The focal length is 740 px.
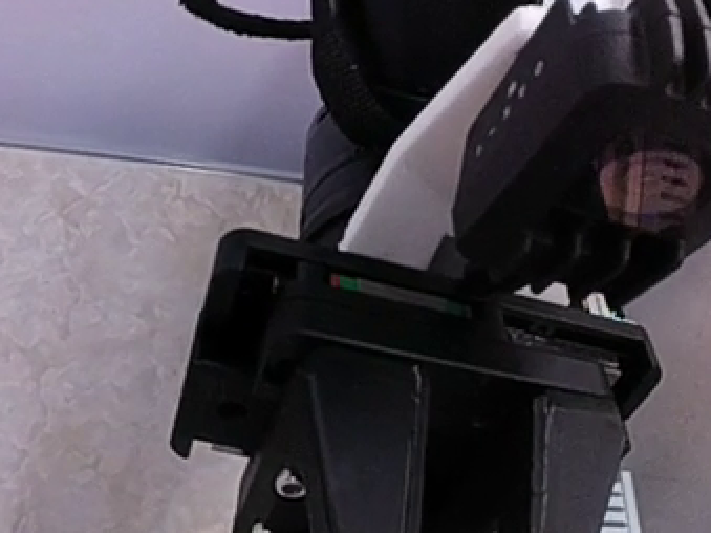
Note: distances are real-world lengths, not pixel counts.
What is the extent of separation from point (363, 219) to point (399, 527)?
2.38 inches

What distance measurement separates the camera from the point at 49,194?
0.567 meters

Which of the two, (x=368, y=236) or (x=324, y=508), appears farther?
(x=368, y=236)

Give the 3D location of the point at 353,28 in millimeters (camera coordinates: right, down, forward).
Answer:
(0, -60, 181)

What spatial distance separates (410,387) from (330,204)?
7.9 centimetres

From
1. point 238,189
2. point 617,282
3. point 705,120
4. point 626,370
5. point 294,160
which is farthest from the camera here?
point 294,160

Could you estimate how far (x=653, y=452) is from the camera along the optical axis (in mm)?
462

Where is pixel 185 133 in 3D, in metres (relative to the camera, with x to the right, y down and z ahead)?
(-0.162, -0.128, 0.692)

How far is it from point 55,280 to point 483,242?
1.489 ft

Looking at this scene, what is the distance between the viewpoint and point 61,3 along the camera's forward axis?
1.976ft

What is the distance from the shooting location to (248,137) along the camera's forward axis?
691 millimetres

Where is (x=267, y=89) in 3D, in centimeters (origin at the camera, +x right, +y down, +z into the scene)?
(-7.8, -16.1, 65.6)

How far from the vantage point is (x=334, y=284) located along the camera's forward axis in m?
0.140

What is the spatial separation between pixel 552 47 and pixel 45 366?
0.428m

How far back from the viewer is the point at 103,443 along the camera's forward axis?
40.8 centimetres

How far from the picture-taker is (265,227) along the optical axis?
57.7 centimetres

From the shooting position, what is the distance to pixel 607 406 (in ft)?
0.445

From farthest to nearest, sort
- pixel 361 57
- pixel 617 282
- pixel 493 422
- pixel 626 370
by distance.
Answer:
pixel 361 57, pixel 626 370, pixel 493 422, pixel 617 282

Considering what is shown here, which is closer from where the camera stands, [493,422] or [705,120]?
[705,120]

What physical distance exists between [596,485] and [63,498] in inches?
13.23

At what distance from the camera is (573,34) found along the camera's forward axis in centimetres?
8.3

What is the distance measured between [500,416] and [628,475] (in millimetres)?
357
